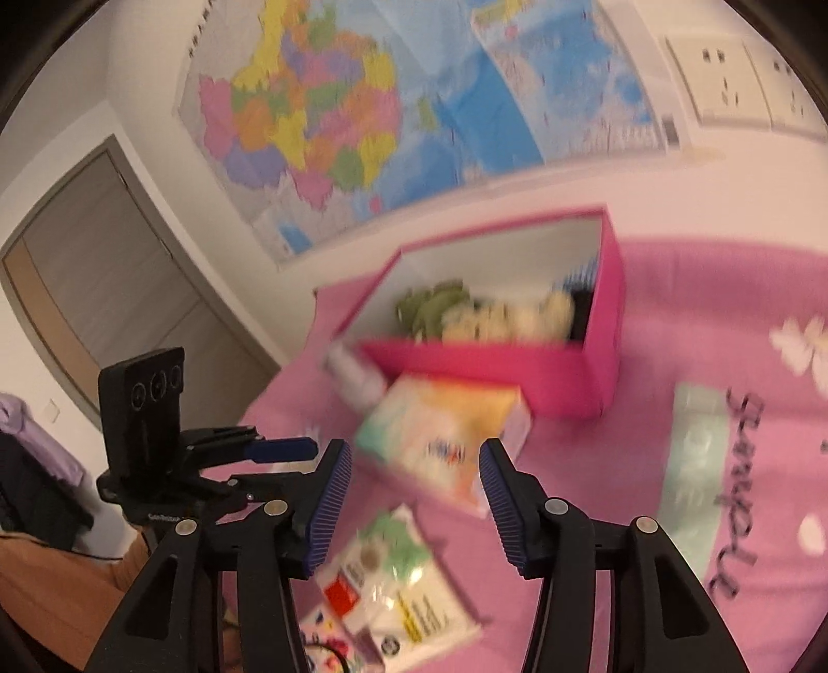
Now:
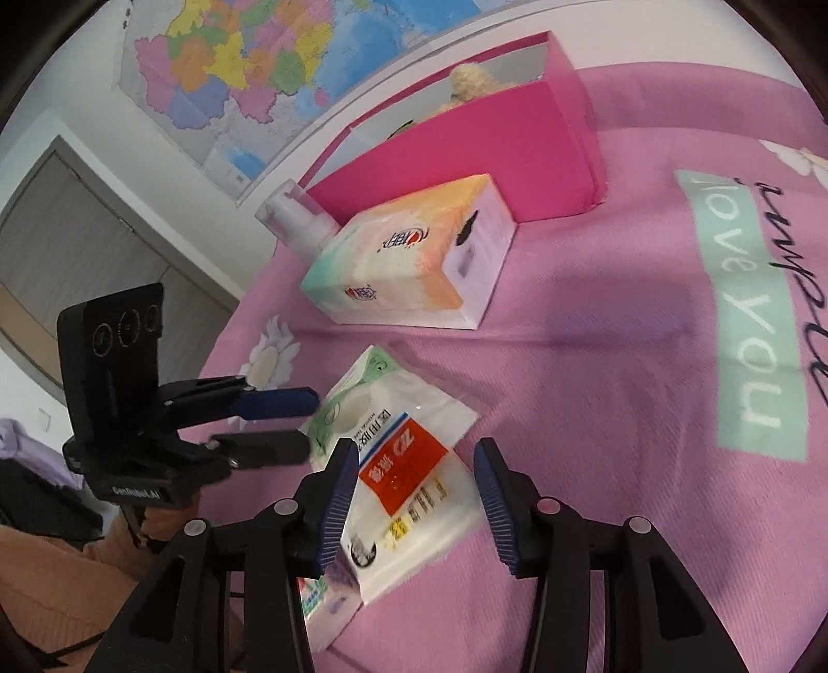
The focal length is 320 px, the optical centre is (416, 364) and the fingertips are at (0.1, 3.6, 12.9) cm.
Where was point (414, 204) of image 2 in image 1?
[456, 407]
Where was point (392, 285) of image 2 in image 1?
[431, 482]
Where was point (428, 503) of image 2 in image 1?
[435, 625]
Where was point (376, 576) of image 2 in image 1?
[397, 661]
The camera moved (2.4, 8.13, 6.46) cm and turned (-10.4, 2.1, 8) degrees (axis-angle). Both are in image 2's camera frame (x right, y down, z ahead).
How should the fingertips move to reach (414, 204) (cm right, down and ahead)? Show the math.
In image 1: (456, 407)
Lens distortion: too large to triangulate
Depth by eye ≈ 17.3 cm
Right of the camera ≈ -0.1 cm
Down from the camera ≈ -9.5 cm
Offset = (right, down, depth) - fingertips = (-0.1, -9.5, 17.3) - (0.1, 3.6, 12.9) = (-0.2, -13.1, 4.4) cm
Would the fingertips close on that exact spot? no
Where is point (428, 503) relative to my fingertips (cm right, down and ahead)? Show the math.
In image 1: (435, 625)
Lens distortion: too large to triangulate
Depth by eye ≈ 12.0 cm
Right of the camera ≈ 0.5 cm
Down from the camera ≈ 5.6 cm
Offset = (right, down, depth) - fingertips = (0.5, 5.6, 12.0) - (0.1, 3.6, 12.9) = (0.4, 2.0, -0.9) cm
Would the fingertips close on that exact spot? maybe
